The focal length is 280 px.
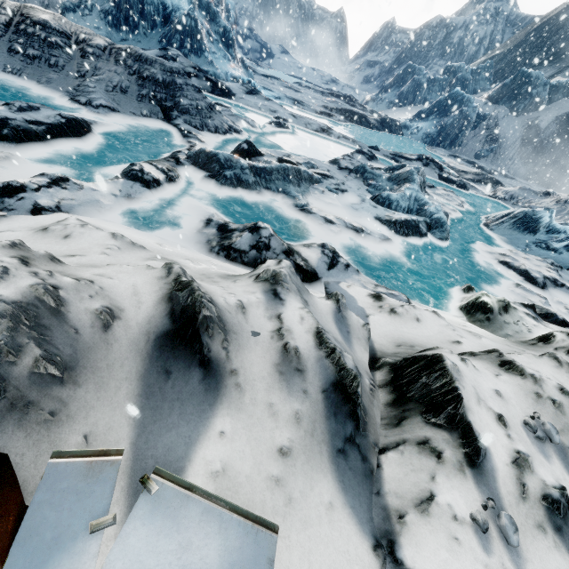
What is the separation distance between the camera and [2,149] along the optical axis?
5430mm

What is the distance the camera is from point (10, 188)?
4.23m

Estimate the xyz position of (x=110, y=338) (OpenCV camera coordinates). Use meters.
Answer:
(-1.33, 0.41, 2.18)

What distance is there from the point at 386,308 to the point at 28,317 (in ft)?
13.9

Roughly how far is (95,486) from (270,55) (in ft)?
258

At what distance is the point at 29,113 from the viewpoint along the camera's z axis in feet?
20.4

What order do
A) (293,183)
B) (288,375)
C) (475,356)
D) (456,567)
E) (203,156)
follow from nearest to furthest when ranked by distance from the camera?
(456,567) < (288,375) < (475,356) < (203,156) < (293,183)

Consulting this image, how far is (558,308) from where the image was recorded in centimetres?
783

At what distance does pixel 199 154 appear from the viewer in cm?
757

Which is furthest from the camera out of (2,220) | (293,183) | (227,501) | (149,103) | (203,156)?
(149,103)

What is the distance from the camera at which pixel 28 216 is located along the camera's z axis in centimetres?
411

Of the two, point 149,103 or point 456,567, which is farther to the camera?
point 149,103

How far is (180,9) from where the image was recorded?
19656 millimetres

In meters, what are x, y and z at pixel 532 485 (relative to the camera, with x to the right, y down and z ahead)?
(1.84, 1.49, 2.11)

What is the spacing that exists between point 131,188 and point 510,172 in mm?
40212

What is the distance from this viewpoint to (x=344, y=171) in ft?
37.6

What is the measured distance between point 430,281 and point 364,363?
5.05m

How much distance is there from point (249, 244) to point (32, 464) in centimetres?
385

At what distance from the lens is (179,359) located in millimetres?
2301

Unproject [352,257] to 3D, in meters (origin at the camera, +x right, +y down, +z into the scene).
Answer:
(1.63, -0.65, 6.80)

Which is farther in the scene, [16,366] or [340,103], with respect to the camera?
[340,103]

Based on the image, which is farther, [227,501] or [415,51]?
[415,51]

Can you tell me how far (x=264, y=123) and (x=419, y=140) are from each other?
83.7ft
